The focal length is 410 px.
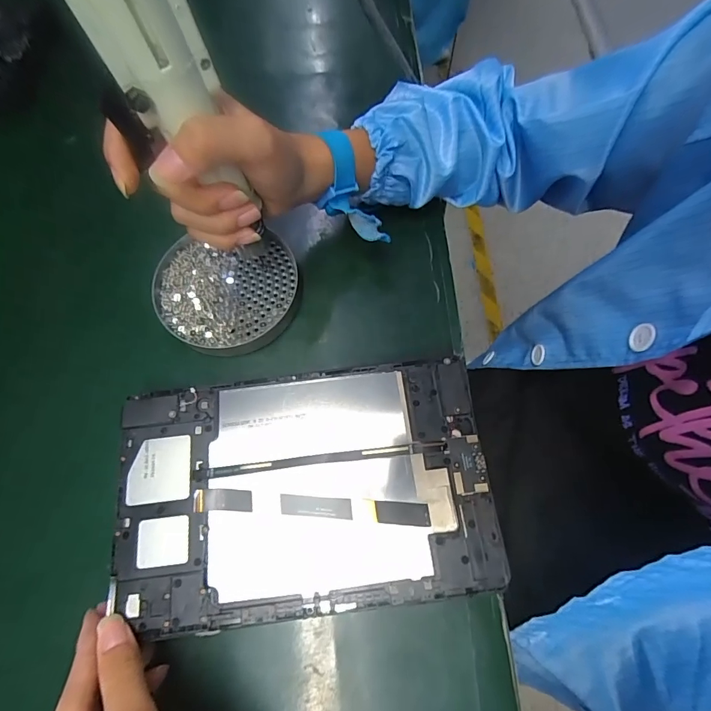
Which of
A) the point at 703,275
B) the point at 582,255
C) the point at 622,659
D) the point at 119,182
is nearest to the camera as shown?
the point at 119,182

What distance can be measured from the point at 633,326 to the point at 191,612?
0.35m

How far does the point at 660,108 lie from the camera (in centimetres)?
25.5

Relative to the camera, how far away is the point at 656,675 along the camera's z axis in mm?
267

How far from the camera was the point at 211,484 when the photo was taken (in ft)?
0.87

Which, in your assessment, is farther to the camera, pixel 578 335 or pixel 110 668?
pixel 578 335

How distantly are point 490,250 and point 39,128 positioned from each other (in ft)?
3.54

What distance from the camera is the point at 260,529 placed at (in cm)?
25.6

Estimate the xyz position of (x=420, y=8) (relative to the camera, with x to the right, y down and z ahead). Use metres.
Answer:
(0.168, -0.904, 1.056)

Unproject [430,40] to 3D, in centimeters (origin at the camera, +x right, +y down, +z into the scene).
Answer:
(22.2, -92.8, 119.5)

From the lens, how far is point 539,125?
0.30 metres

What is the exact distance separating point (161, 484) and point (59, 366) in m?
0.14

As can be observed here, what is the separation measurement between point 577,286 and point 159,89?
0.33 metres

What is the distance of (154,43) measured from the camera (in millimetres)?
171

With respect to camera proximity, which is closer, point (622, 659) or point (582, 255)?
point (622, 659)

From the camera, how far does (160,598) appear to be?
0.795 ft

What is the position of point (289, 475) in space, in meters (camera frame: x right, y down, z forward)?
(-0.043, 0.079, 0.265)

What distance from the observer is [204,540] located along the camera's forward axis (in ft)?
0.83

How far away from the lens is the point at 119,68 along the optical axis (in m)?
0.17

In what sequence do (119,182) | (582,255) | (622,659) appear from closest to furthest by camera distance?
1. (119,182)
2. (622,659)
3. (582,255)

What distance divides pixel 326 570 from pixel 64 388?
9.49 inches

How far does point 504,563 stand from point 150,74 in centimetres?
31.6

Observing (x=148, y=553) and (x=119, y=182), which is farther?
(x=148, y=553)
